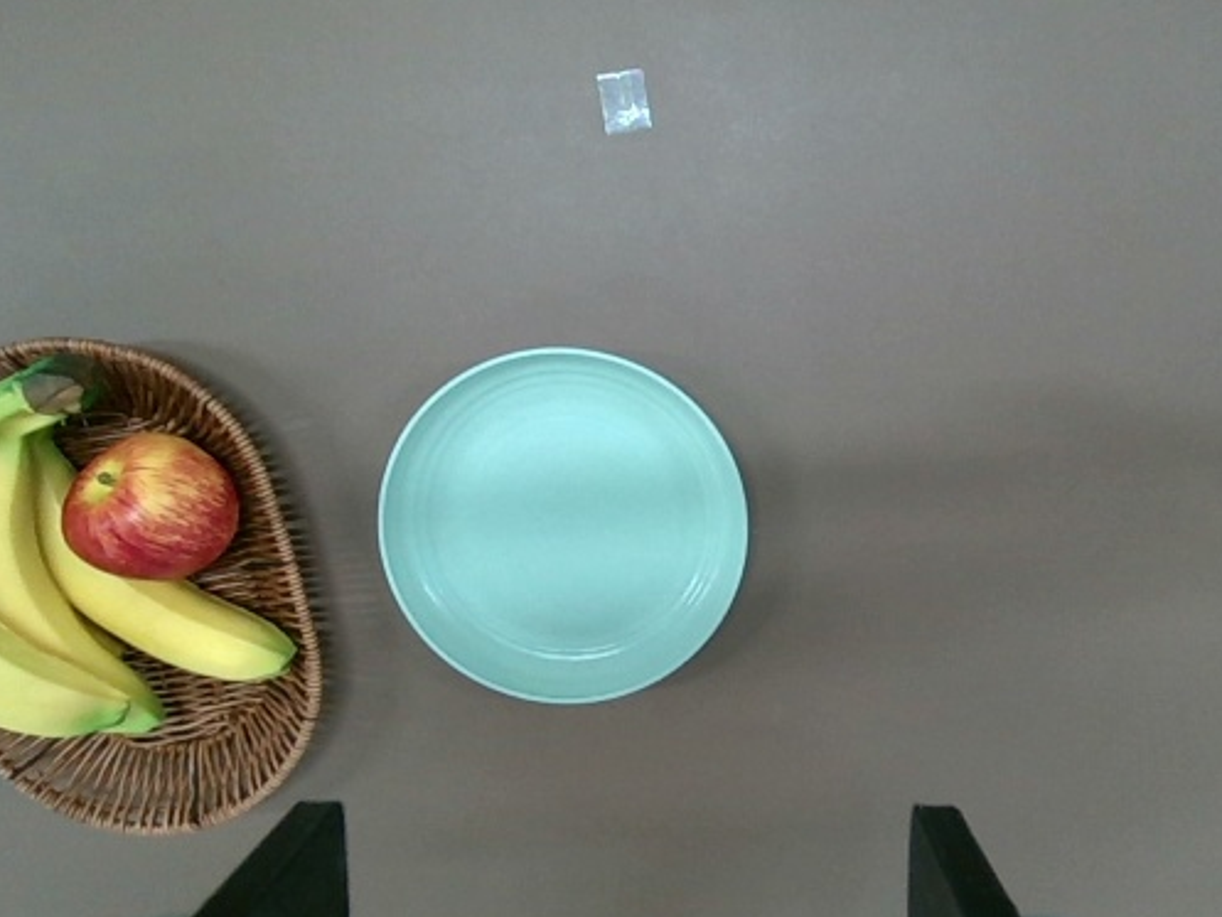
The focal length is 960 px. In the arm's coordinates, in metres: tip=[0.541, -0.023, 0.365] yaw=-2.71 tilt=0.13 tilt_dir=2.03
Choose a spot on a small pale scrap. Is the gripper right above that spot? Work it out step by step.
Small pale scrap: at (623, 102)
Going straight down, the gripper lands at: (668, 433)
Gap right in the image ≈ -0.019 m
Gap up in the image ≈ 0.172 m
Image right, in the arm's axes = (cos(yaw), sin(yaw)) = (cos(-2.71), sin(-2.71)) = (-0.908, -0.418)
Image up, in the arm's axes = (-sin(yaw), cos(yaw)) = (0.418, -0.908)
Move = gap right × image right + gap up × image up = -0.019 × (-0.908, -0.418) + 0.172 × (0.418, -0.908) = (0.089, -0.148) m
New position = tip + move = (0.541, -0.023) + (0.089, -0.148) = (0.630, -0.171) m
Length of the move = √(0.089² + (-0.148)²) = 0.173 m
Lined up (within 0.02 m)? 0.173 ≥ 0.02, so no
